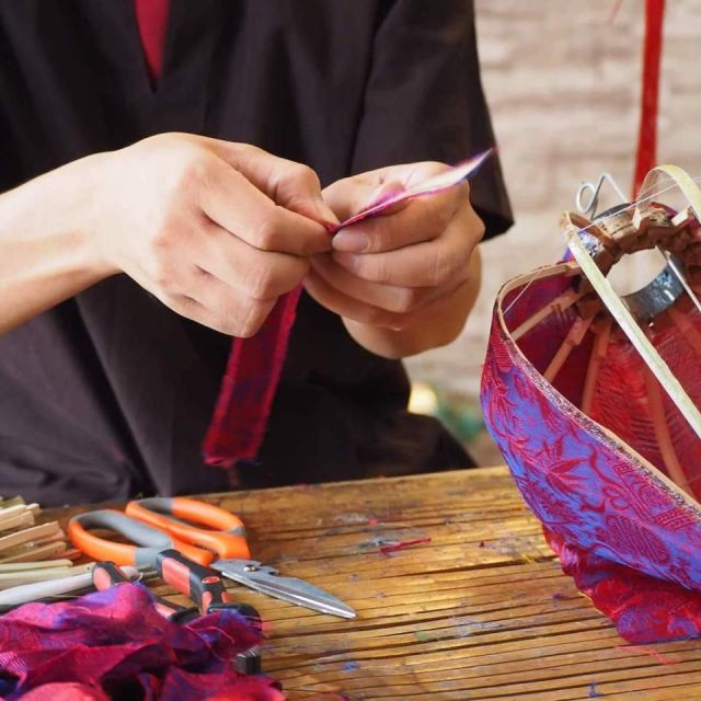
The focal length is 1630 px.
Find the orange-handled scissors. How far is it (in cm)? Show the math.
Location: (195, 546)
Edges: (75, 517), (353, 609)
Size in the image = sqrt((353 - 75)**2 + (609 - 517)**2) = 293 px
Physical size ~ 17.0 cm
Distance = focal length * physical size / size in the image = 1630 * 17.0 / 293 = 94.6 cm
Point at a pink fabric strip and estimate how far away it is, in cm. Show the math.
Location: (272, 348)
Edges: (202, 451), (489, 149)
Size in the image = sqrt((489 - 202)**2 + (451 - 149)**2) = 417 px
Physical size ~ 26.0 cm
Distance = focal length * physical size / size in the image = 1630 * 26.0 / 417 = 101.6 cm
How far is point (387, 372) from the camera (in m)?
1.24
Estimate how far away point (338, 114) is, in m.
1.18
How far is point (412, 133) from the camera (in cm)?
113.8
